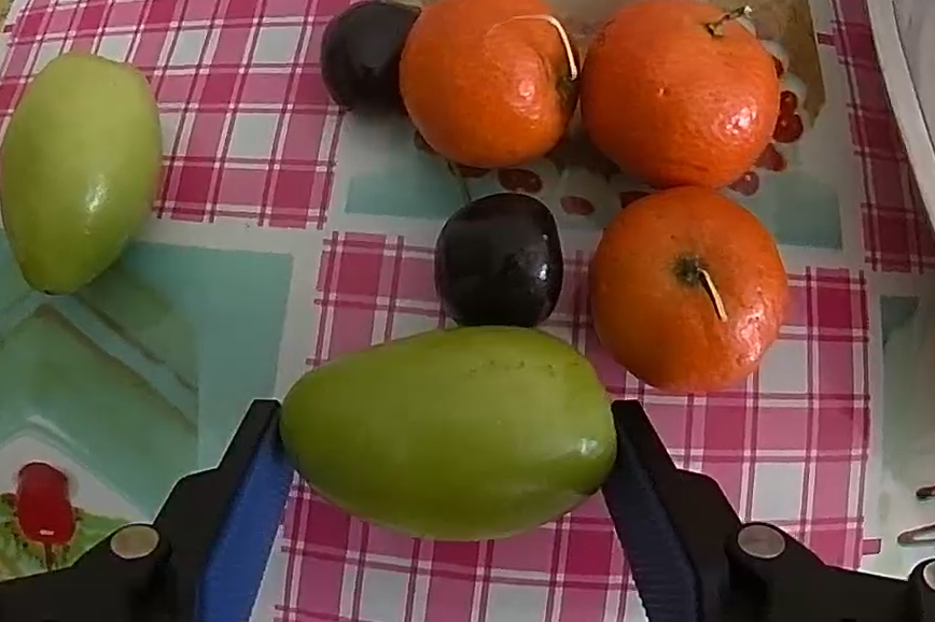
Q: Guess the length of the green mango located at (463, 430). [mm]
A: ~52 millimetres
